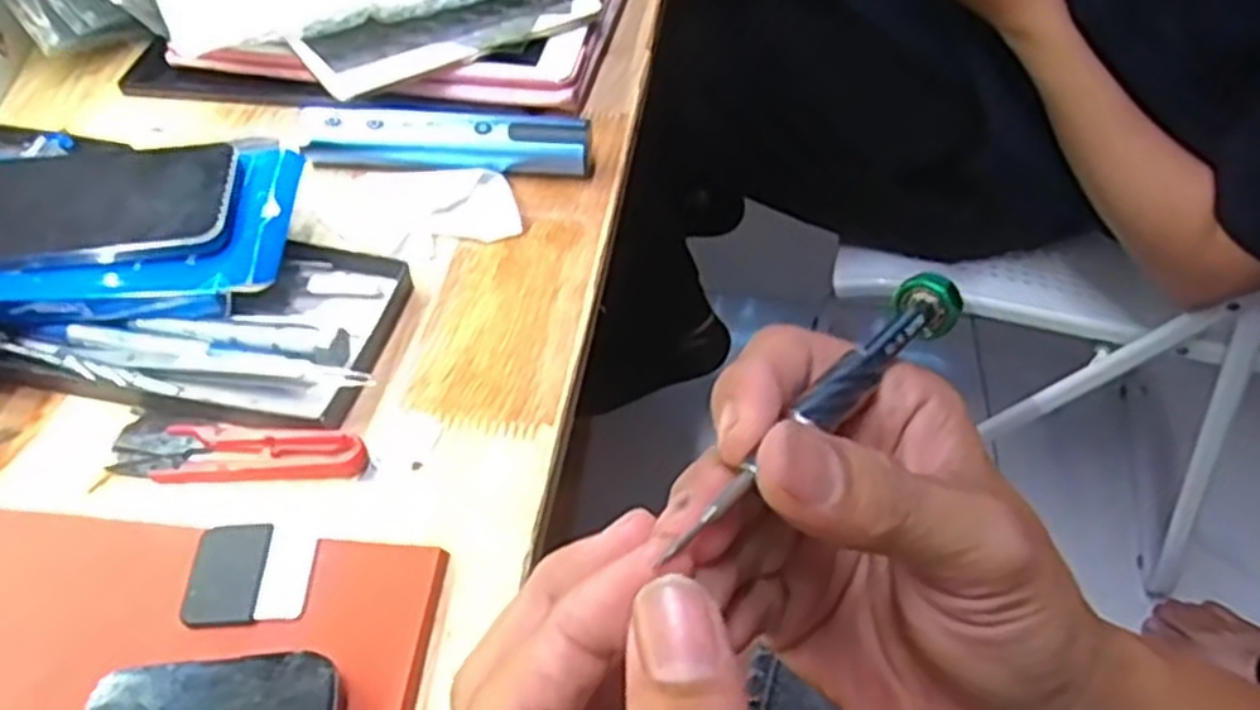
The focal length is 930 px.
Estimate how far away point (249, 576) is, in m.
0.333
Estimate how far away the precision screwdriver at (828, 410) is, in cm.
21.0
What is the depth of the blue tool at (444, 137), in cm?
49.8
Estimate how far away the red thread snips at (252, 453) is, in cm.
37.9
